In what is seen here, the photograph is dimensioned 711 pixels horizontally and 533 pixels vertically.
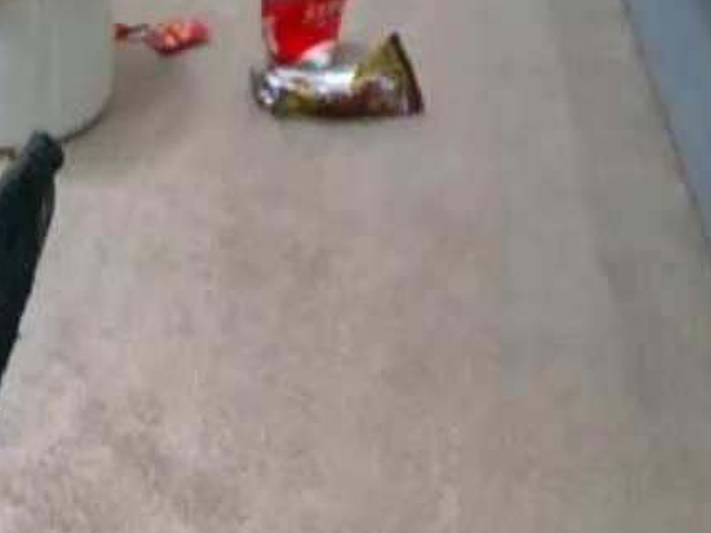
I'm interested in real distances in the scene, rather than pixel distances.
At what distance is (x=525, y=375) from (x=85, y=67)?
50.9 cm

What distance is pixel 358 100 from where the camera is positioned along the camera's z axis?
37.01 inches

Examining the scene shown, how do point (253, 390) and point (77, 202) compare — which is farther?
point (77, 202)

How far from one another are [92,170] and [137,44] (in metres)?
0.260

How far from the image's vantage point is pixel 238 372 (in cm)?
63.7

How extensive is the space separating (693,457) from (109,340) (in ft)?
1.473

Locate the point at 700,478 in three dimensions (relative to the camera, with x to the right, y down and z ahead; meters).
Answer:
(0.246, 0.114, 0.595)

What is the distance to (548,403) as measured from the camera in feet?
2.091

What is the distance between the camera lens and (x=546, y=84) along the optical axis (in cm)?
104.7

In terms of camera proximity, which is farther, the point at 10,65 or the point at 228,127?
the point at 228,127

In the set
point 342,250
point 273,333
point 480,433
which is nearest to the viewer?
point 480,433

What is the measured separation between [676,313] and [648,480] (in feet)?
0.585

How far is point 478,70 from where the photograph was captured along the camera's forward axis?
1064 millimetres

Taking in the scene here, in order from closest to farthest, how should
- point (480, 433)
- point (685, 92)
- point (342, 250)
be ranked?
point (480, 433) < point (342, 250) < point (685, 92)

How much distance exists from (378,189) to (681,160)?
1.137 feet

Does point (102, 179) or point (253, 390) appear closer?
point (253, 390)

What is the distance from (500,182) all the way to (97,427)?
0.466 m

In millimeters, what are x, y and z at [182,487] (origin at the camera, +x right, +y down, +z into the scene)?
(-117, 111, 556)

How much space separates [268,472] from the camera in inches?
22.50

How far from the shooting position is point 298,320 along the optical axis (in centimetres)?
68.8

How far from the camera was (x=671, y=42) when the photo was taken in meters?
0.970

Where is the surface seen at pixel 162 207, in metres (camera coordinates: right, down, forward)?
(-0.188, -0.043, 0.791)

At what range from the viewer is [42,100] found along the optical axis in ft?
2.699
